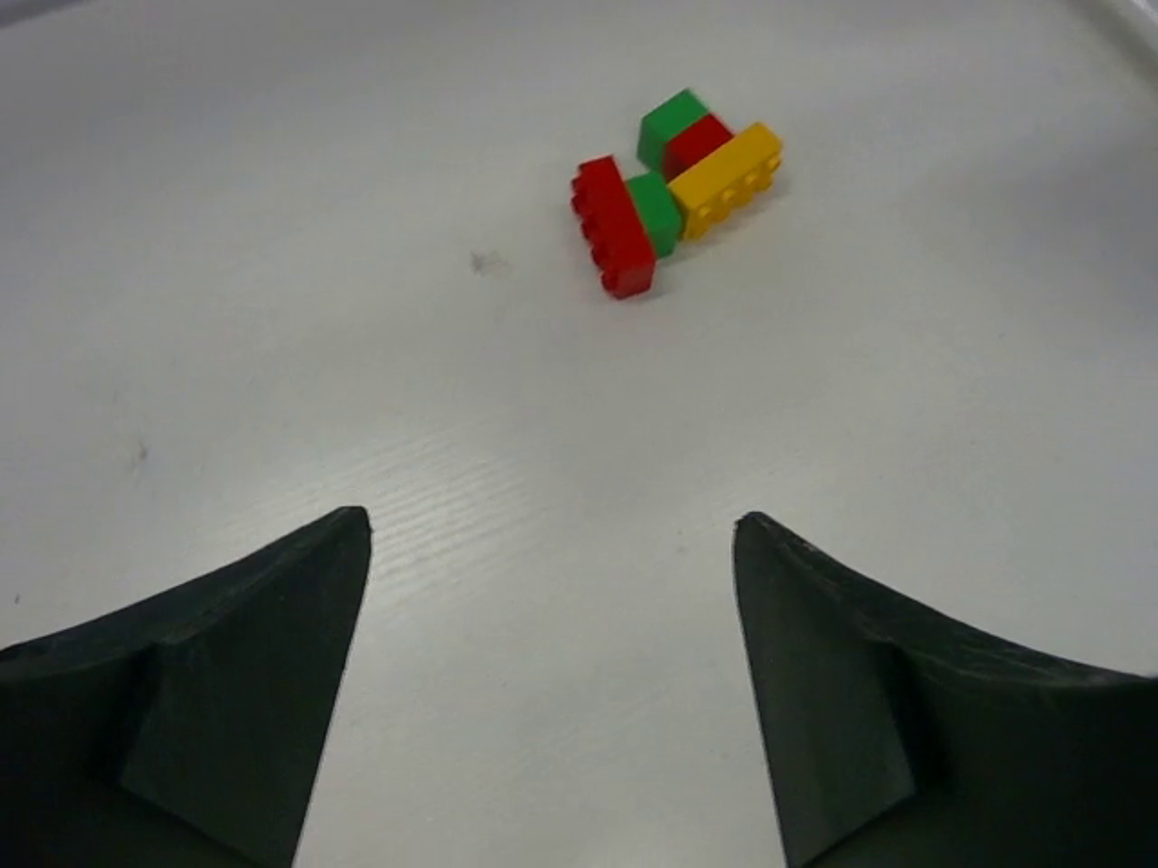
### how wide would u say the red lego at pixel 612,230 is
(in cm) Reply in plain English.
The real width of the red lego at pixel 612,230 is roughly 2.8 cm.

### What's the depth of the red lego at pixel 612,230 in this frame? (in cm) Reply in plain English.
The red lego at pixel 612,230 is at a depth of 34.1 cm.

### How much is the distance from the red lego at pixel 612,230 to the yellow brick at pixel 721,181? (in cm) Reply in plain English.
The estimated distance from the yellow brick at pixel 721,181 to the red lego at pixel 612,230 is 6.1 cm.

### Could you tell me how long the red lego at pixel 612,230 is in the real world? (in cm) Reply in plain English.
The actual length of the red lego at pixel 612,230 is close to 6.9 cm.

